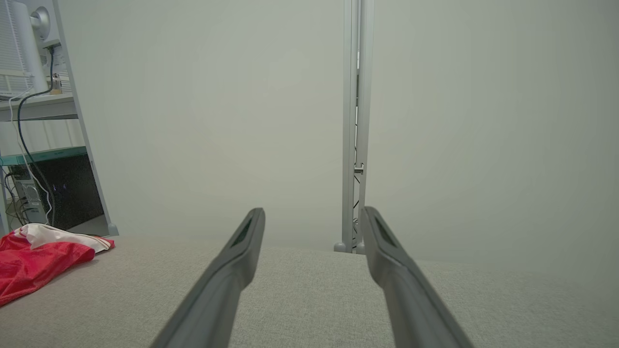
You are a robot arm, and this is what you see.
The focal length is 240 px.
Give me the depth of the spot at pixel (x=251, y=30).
about 643 millimeters

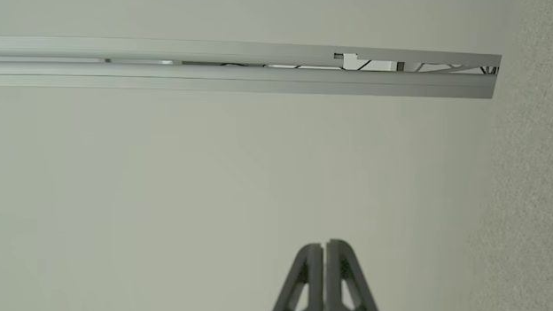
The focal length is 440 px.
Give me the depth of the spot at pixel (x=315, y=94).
about 689 millimeters

